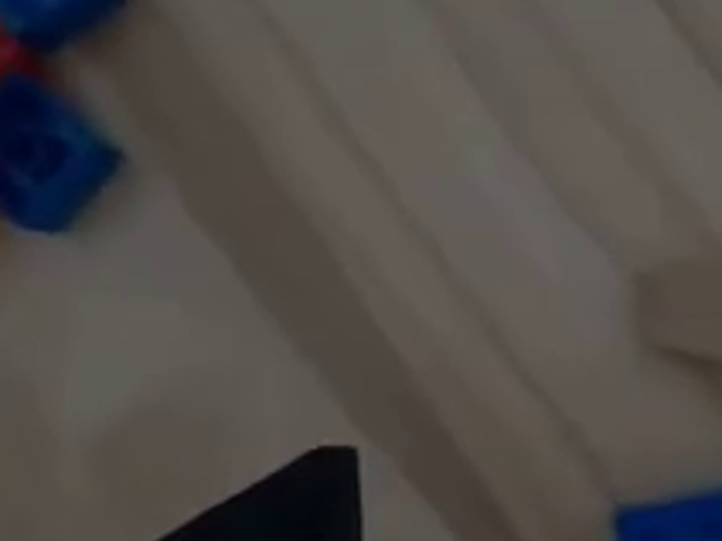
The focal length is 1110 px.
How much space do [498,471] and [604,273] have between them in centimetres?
6.2

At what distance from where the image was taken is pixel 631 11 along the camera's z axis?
0.31 meters

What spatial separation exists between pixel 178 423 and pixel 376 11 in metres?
0.13

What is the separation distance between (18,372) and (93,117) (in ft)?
0.25

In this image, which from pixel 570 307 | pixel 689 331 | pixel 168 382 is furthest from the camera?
pixel 168 382

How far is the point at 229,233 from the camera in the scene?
1.070 feet

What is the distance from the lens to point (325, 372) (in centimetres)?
31.5

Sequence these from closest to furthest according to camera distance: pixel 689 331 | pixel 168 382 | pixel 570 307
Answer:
1. pixel 689 331
2. pixel 570 307
3. pixel 168 382

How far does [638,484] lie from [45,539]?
0.552 feet

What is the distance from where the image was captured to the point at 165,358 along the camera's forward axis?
0.33 m

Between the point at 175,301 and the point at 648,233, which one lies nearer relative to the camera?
the point at 648,233

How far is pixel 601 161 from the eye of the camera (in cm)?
30.6

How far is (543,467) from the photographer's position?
0.981ft

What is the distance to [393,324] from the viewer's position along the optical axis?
12.31 inches

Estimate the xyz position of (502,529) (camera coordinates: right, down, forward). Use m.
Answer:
(0.039, 0.071, 0.299)

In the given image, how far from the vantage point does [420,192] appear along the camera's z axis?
1.036 feet

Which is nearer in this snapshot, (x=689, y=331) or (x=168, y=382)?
(x=689, y=331)

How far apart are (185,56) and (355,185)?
0.212ft

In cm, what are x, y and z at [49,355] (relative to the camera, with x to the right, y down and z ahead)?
(-8.8, 2.5, 33.3)

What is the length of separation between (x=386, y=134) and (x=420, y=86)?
0.02 metres

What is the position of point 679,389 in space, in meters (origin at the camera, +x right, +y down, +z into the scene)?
(0.087, 0.033, 0.294)

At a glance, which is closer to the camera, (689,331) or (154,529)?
(689,331)

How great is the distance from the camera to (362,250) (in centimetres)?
31.7
